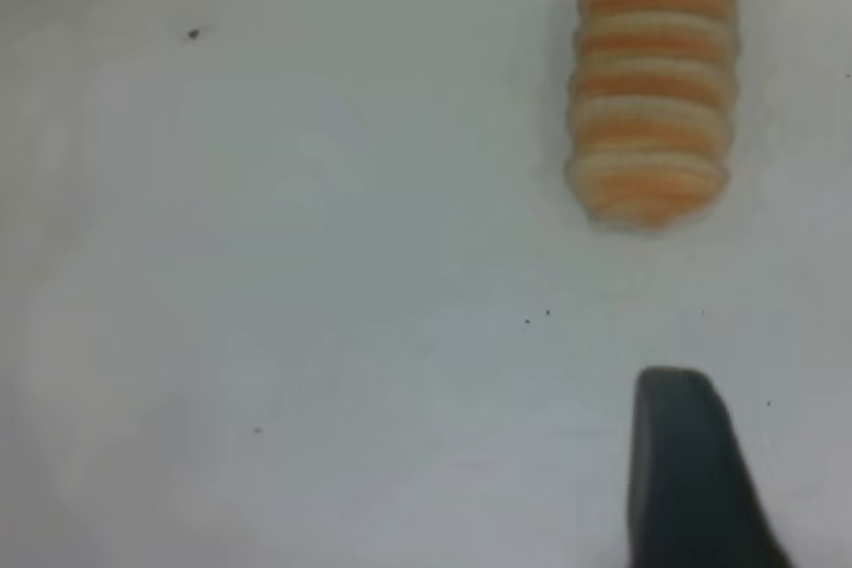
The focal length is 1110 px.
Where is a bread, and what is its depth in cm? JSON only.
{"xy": [654, 88], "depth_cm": 41.6}
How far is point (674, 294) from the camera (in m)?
0.431
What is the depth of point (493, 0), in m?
0.482
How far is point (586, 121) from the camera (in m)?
0.423
